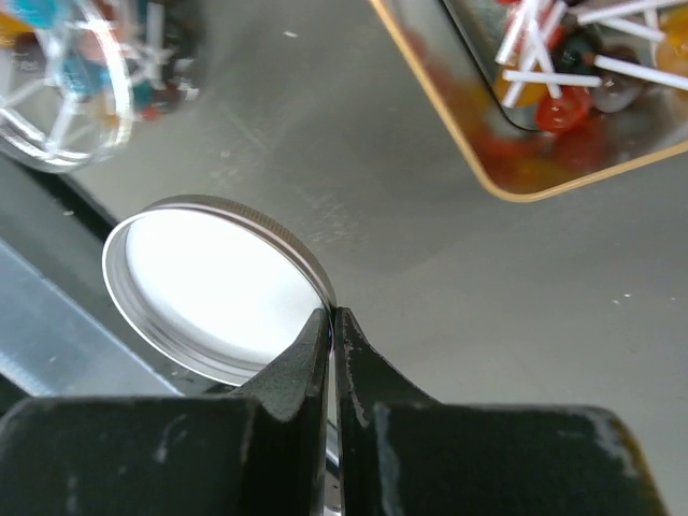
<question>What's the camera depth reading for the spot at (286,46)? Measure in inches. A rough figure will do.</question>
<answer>Around 6 inches.</answer>
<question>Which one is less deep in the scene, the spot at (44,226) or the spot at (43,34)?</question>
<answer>The spot at (43,34).</answer>
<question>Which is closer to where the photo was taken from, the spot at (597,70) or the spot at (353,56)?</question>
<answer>The spot at (597,70).</answer>
